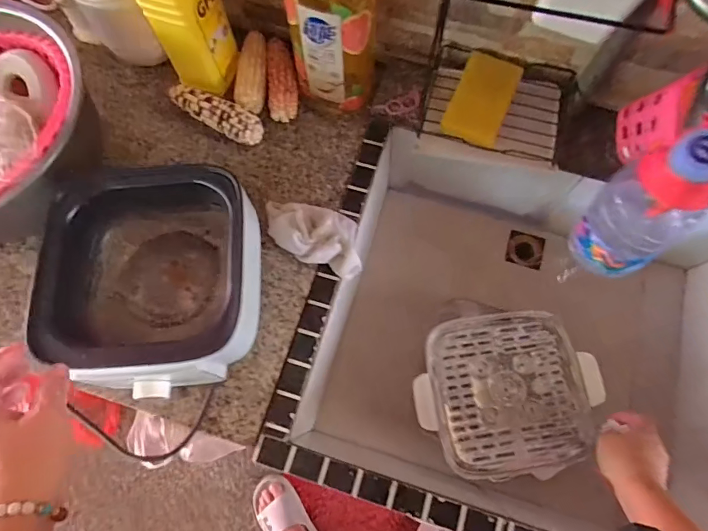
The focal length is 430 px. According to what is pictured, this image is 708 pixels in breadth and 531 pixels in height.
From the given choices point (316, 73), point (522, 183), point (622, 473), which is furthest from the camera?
point (522, 183)

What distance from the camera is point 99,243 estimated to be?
1.812 feet

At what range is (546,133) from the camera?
63.7 cm

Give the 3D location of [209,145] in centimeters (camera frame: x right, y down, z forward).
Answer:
(-22.0, -18.3, 66.7)

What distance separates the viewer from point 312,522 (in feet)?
3.727

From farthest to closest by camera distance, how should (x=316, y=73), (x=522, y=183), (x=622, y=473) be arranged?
(x=522, y=183)
(x=316, y=73)
(x=622, y=473)

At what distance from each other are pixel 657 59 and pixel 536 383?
477mm

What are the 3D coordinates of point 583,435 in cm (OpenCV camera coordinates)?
(34.1, 25.4, 63.9)

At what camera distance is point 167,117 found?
685 millimetres

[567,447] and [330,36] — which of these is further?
[567,447]

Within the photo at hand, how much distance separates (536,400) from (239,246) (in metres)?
0.492

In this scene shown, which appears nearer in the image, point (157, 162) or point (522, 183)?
point (157, 162)

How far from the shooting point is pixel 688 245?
2.445 feet

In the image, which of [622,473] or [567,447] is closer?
[622,473]

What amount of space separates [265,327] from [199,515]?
0.900 metres

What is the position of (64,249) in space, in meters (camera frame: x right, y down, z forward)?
(-0.330, -0.018, 0.498)

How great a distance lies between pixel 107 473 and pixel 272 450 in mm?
970

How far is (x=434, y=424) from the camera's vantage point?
61.3 centimetres

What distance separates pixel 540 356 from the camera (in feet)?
2.147

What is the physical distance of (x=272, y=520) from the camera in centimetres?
108.4

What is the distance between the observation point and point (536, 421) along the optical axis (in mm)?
642

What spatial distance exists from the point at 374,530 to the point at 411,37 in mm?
1130

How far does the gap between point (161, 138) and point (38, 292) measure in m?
0.300
